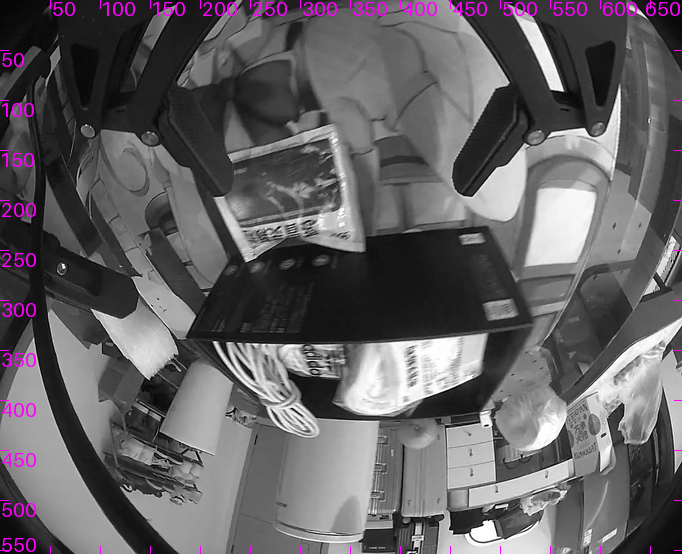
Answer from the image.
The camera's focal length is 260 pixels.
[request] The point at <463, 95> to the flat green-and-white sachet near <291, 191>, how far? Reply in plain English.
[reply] Somewhere around 103 millimetres.
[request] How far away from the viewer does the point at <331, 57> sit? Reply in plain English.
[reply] The point at <331, 57> sits about 92 millimetres away.
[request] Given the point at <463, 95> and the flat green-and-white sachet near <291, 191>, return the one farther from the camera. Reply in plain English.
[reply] The flat green-and-white sachet near <291, 191>, by depth.
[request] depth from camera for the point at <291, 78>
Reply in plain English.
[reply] I'd say 100 millimetres.
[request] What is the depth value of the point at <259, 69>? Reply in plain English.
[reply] Its depth is about 97 millimetres.
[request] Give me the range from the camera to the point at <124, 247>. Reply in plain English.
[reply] Its depth is about 192 millimetres.
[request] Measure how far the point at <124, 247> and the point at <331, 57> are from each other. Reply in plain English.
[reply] Just about 245 millimetres.
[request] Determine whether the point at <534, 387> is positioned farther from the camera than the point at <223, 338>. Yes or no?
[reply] yes
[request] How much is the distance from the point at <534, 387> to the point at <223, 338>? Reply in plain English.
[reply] 420 millimetres
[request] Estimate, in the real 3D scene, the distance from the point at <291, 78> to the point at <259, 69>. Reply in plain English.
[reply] 18 millimetres
